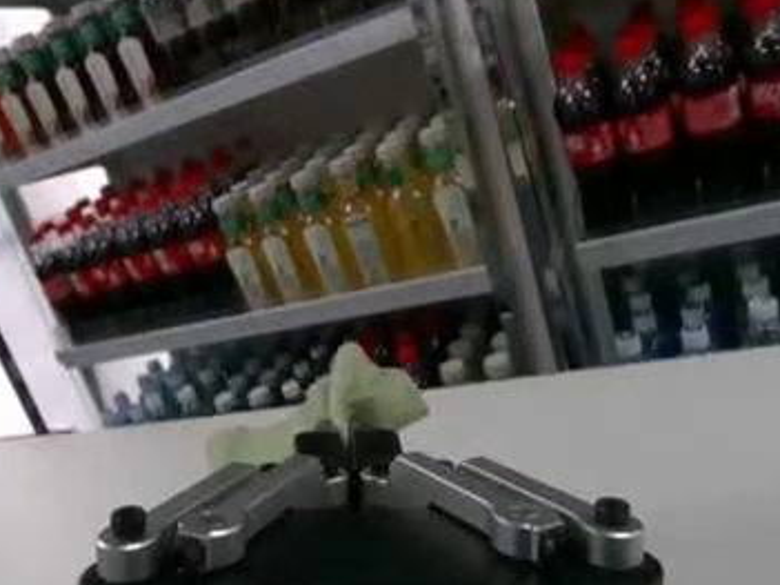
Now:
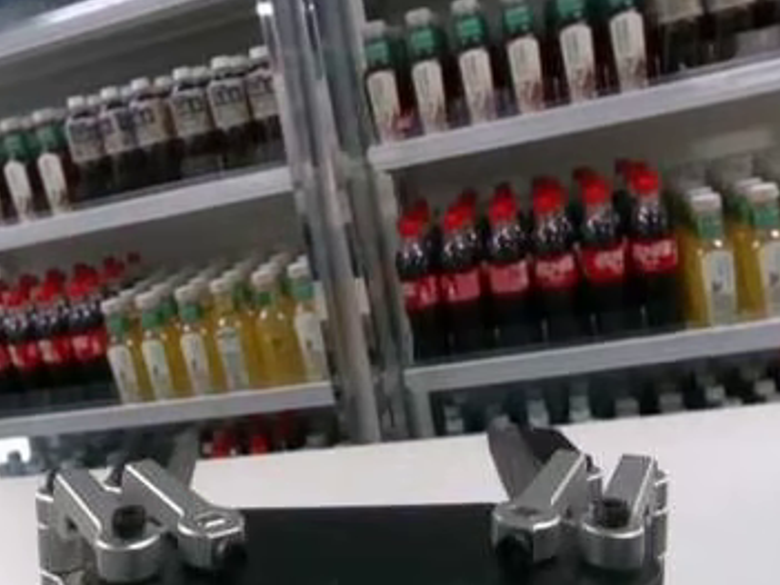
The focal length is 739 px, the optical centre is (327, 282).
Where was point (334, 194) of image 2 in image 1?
[469, 33]
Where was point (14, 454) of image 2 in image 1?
[155, 366]
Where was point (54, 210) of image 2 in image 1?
[145, 102]
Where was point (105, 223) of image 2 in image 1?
[204, 109]
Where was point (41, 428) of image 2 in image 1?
[174, 340]
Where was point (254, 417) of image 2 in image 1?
[398, 312]
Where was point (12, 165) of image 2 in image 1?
[92, 58]
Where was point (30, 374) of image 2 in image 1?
[150, 287]
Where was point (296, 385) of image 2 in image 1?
[443, 273]
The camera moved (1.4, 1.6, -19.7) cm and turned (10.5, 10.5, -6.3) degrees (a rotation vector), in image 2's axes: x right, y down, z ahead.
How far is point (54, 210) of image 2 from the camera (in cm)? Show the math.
Match in image 1: (145, 102)
Lens distortion: small
With the camera's turn undone = (145, 102) rotated by (-10.5, -10.5, 6.3) degrees = (16, 207)
Shift in x = 16 − 54 = -38 px
Pixels from centre = 16 − 327 = -311 px
Depth = (focal length × move right − pixels from centre × move ahead) ÷ shift = (739 × 1.4 − (-311) × (-19.7)) ÷ (-38) = (1034.6 − 6126.7) ÷ (-38) = -5092.1 ÷ (-38) = 134.0 cm
